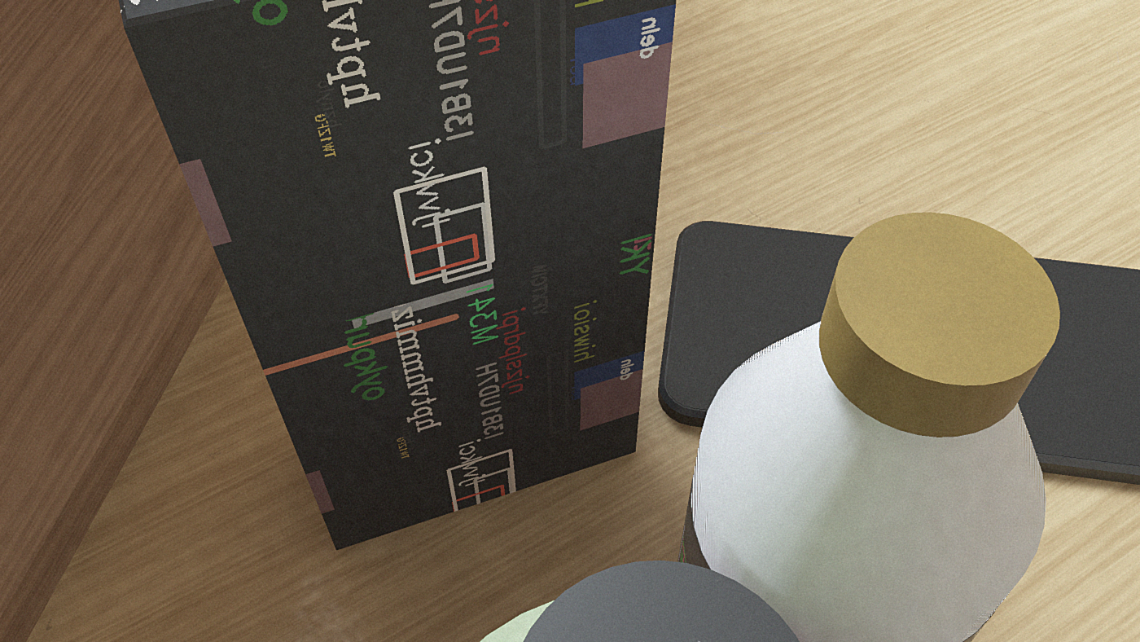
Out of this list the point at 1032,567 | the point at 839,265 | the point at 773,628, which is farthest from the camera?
the point at 1032,567

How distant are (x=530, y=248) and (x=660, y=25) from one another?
5.6cm

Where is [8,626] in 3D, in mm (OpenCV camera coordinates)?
(-141, 76, 273)

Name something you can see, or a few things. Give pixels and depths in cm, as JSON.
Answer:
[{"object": "bottle", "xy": [885, 442], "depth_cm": 15.7}]

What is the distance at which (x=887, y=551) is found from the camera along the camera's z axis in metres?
0.164

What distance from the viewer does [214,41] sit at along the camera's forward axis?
0.163 m

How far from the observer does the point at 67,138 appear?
14.56 inches

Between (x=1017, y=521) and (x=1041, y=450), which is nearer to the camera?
(x=1017, y=521)

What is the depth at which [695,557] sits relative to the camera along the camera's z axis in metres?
0.201

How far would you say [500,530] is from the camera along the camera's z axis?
0.986ft

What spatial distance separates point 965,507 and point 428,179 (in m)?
0.108

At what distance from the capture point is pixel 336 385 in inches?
9.42

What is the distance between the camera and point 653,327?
0.342m

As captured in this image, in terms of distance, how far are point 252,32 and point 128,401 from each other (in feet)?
0.580

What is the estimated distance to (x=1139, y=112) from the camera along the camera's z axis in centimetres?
39.9

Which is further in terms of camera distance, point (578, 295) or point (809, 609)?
point (578, 295)

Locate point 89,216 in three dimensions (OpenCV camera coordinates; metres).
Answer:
(-0.154, -0.033, 0.349)

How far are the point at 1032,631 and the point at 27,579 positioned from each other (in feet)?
0.847
